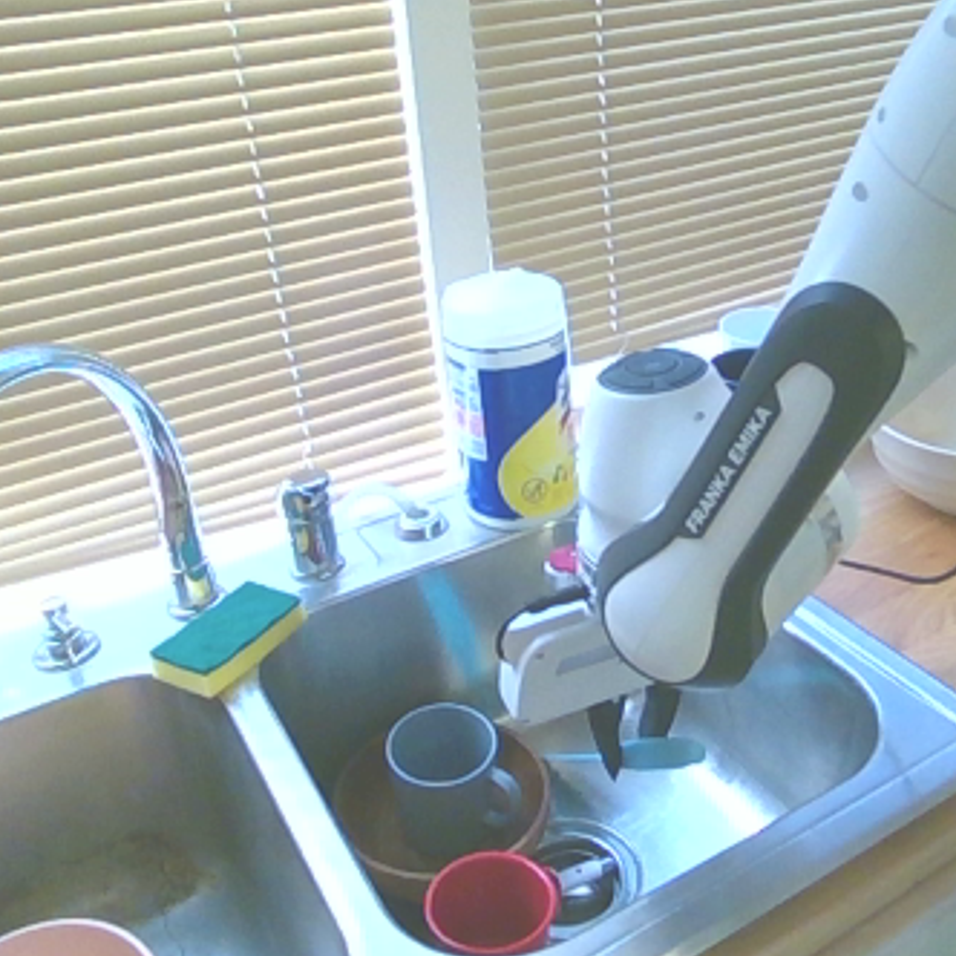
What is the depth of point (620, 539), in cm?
60.3
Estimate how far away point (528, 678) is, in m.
0.740
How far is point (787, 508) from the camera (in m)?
0.533
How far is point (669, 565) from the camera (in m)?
0.575
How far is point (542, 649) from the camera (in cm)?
73.5
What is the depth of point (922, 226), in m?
0.488
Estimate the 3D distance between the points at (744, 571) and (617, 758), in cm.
33.5
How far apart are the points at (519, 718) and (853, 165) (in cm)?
43.4
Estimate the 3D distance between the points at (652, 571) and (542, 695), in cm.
21.6
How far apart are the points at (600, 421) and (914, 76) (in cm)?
28.4
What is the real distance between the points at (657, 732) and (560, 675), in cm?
12.7
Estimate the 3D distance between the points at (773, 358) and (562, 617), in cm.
30.3
